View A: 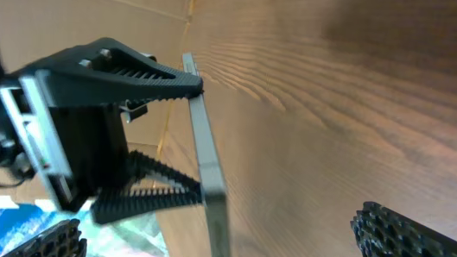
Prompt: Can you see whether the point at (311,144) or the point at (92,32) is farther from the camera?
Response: Of the point at (311,144) and the point at (92,32), the camera is farther from the point at (92,32).

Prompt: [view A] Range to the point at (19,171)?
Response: In camera coordinates, the point at (19,171) has a depth of 16.7 centimetres.

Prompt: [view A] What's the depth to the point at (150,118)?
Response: The estimated depth of the point at (150,118) from the camera is 82.1 centimetres.

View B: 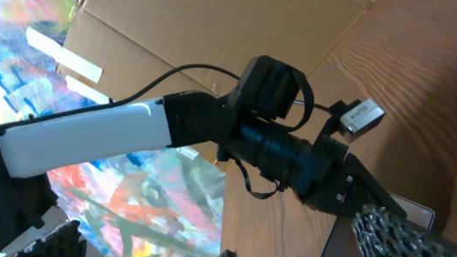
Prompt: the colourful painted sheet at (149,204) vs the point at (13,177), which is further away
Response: Of the colourful painted sheet at (149,204) and the point at (13,177), the one with the larger depth is the colourful painted sheet at (149,204).

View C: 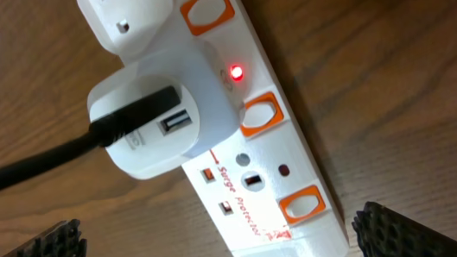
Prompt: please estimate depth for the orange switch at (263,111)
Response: From the look of it, the orange switch at (263,111) is 13.9 centimetres from the camera.

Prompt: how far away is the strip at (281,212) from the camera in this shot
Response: Along the camera's viewing axis, the strip at (281,212) is 15.2 centimetres out.

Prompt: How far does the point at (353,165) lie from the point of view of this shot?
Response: The distance from the camera to the point at (353,165) is 16.1 centimetres.

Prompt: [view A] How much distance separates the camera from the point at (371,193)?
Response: The point at (371,193) appears at a camera distance of 25.4 centimetres.

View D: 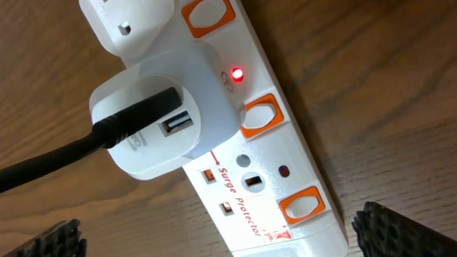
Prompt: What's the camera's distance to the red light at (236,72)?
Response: In this image, the depth of the red light at (236,72) is roughly 13.5 centimetres.

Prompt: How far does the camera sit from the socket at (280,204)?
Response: The socket at (280,204) has a depth from the camera of 15.1 centimetres.

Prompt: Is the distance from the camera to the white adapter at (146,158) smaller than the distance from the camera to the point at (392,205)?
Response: Yes

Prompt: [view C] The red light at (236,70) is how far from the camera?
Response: The camera sees the red light at (236,70) at a depth of 13.4 centimetres.

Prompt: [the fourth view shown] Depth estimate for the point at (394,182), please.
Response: The range from the camera to the point at (394,182) is 16.0 centimetres.

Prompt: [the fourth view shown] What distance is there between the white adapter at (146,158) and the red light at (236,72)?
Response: Straight-line distance, the white adapter at (146,158) to the red light at (236,72): 5.8 centimetres.

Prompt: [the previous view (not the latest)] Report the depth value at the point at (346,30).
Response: The distance between the camera and the point at (346,30) comes out to 13.9 centimetres.

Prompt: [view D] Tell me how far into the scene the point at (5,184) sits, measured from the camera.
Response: Along the camera's viewing axis, the point at (5,184) is 5.6 centimetres out.

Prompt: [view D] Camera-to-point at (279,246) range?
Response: The camera sees the point at (279,246) at a depth of 16.0 centimetres.

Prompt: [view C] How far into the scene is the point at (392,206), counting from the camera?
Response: The distance between the camera and the point at (392,206) comes out to 16.4 centimetres.

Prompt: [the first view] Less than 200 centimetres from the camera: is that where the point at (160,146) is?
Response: Yes

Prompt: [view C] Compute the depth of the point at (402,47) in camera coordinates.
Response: The point at (402,47) appears at a camera distance of 13.7 centimetres.

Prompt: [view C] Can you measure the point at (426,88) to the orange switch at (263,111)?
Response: Straight-line distance, the point at (426,88) to the orange switch at (263,111): 7.8 centimetres.

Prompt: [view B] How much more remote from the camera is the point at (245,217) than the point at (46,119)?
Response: The depth gap between the point at (46,119) and the farther point at (245,217) is 33.7 centimetres.

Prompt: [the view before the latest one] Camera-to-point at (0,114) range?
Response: The camera is separated from the point at (0,114) by 21.6 centimetres.

